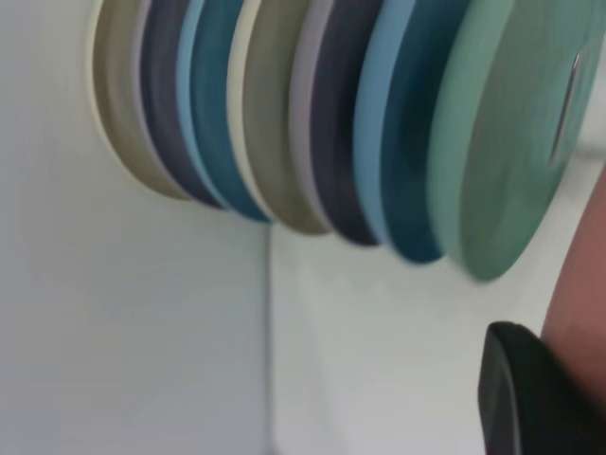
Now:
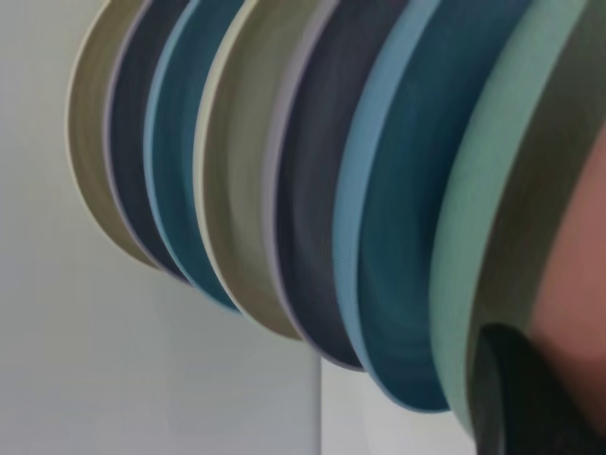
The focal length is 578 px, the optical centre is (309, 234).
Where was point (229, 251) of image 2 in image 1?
[257, 155]
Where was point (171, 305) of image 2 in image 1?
[146, 231]
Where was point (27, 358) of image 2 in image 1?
[20, 279]
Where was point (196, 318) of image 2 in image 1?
[167, 244]
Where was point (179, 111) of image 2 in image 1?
[209, 39]
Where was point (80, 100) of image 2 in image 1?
[104, 29]
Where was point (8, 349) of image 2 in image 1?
[2, 269]
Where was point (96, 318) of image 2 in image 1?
[81, 241]
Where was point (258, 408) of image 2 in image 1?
[217, 326]
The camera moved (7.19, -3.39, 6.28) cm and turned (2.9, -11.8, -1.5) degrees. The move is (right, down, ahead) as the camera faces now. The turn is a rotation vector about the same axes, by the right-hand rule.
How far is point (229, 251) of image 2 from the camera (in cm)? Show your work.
Match in image 1: (257, 155)
Lens distortion: small
With the camera's turn undone = (257, 155) rotated by (-2.9, 11.8, 1.5) degrees = (378, 185)
Parallax in x = 378 − 229 = 149 px
Pixels from centre = 378 − 309 = 69 px
Depth = (focal length × move right − pixels from centre × move ahead) / parallax = (578 × 7.19 − 69 × 6.28) / 149 = (4155.82 − 433.32) / 149 = 3722.5 / 149 = 25.0 cm
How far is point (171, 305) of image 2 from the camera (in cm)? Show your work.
Match in image 1: (146, 231)
Lens distortion: small
With the camera's turn undone = (146, 231) rotated by (-2.9, 11.8, 1.5) degrees = (269, 257)
Parallax in x = 269 − 171 = 98 px
Pixels from centre = 269 − 309 = -40 px
Depth = (focal length × move right − pixels from centre × move ahead) / parallax = (578 × 7.19 − (-40) × 6.28) / 98 = (4155.82 − (-251.2)) / 98 = 4407.02 / 98 = 45.0 cm
